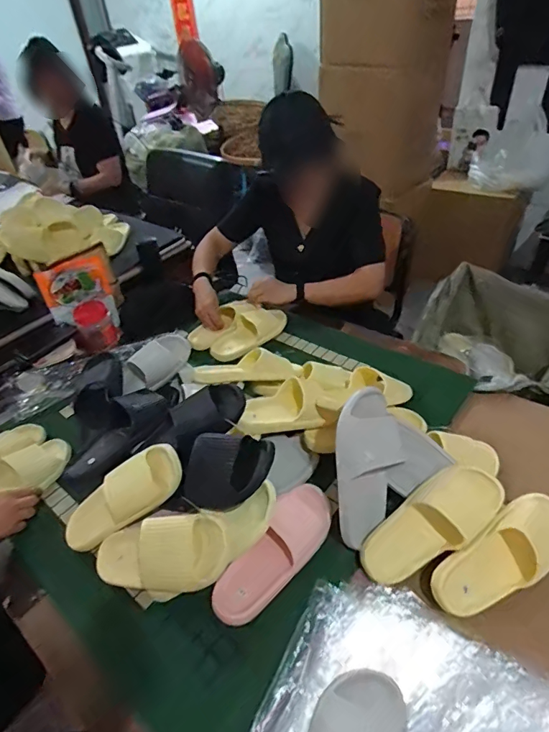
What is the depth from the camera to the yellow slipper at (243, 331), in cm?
120.0
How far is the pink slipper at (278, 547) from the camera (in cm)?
72.6
